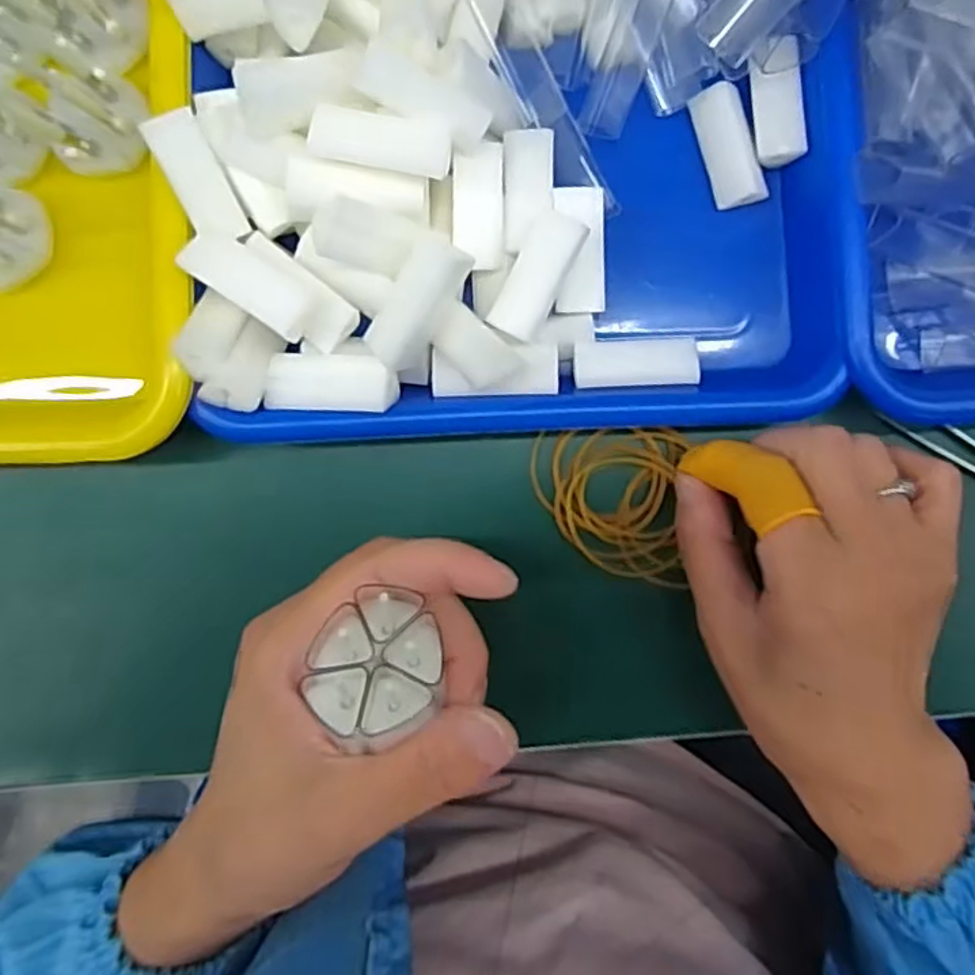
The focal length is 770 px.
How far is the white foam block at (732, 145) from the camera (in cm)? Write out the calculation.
Endpoints: (710, 86), (745, 207)
Actual size ≈ 4.8 cm
Size in the image = √((745 − 710)² + (207 − 86)²) = 126 px
Distance = focal length × actual size ÷ size in the image = 770 × 4.8 ÷ 126 = 29.3 cm
